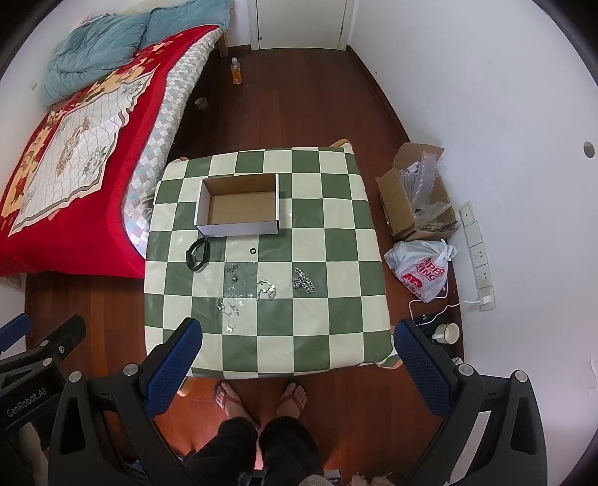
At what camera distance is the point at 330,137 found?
1185 mm

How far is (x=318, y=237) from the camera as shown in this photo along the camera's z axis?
52.7 centimetres

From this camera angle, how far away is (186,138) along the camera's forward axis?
1.152 meters

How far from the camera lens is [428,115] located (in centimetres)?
88.6

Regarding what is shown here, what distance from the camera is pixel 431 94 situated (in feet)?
2.639

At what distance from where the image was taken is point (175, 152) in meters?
1.114

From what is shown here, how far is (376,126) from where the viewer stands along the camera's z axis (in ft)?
4.075

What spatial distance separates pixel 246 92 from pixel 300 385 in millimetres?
1761

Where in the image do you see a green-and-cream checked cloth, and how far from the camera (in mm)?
(321,336), 463 mm

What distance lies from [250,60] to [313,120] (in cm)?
108.8

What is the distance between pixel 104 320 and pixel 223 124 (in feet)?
4.251

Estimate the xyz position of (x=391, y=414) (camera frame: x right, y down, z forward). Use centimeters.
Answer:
(41.6, 70.8, 78.1)

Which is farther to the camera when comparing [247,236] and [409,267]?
[409,267]

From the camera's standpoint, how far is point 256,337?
1.500ft

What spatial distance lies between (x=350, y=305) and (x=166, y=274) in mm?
431

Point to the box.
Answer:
(239, 226)

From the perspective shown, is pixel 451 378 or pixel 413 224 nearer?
pixel 451 378

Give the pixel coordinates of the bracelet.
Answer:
(197, 254)

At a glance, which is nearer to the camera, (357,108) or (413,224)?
(413,224)

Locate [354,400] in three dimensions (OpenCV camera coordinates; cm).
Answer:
(24.0, 60.9, 80.4)
